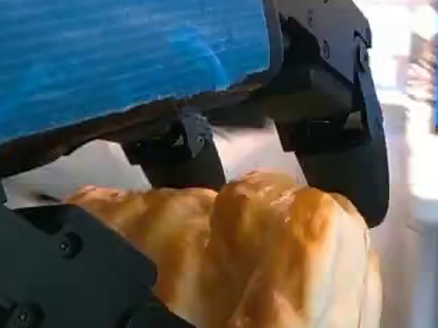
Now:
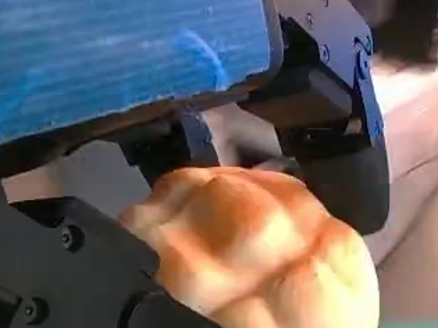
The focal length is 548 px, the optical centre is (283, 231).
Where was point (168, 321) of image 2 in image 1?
on the gripper
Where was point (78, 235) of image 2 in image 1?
on the gripper
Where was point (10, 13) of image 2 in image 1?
on the gripper
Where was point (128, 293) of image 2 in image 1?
on the gripper
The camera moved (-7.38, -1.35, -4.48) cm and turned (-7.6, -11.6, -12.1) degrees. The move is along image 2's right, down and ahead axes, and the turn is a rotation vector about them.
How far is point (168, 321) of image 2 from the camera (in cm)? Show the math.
Same point in image 1: it moves with the camera, so can't triangulate
Depth by eye ≈ 9.6 cm
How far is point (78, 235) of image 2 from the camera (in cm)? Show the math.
Same point in image 1: it moves with the camera, so can't triangulate
Depth by eye ≈ 8.5 cm
